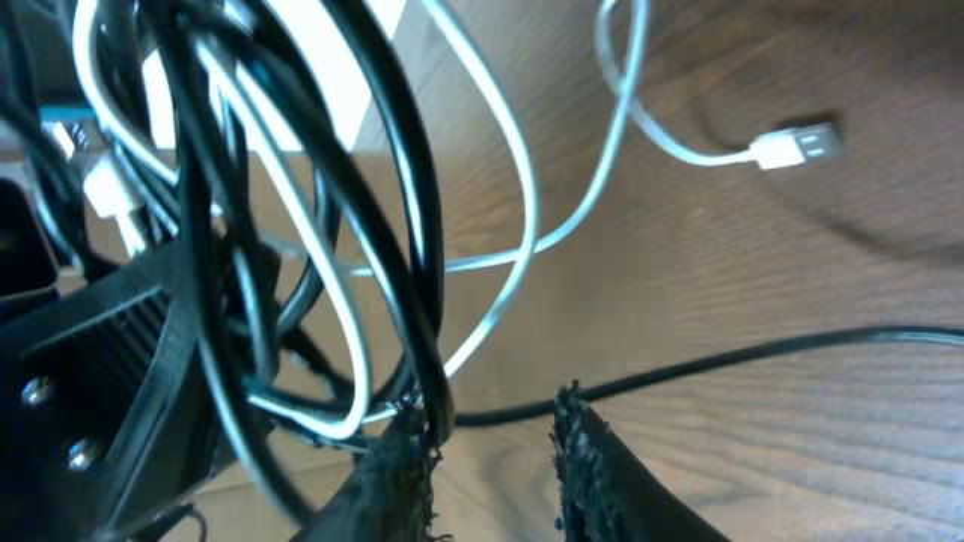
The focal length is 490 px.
Query: To pick up the plug seen at (x=799, y=145), how wide is it across in millimetres? Tell me briefly.
Result: roughly 14 millimeters
Query: What's the camera's distance to the plug seen at (x=799, y=145) in millimetres? Tell me briefly.
Result: About 183 millimeters from the camera.
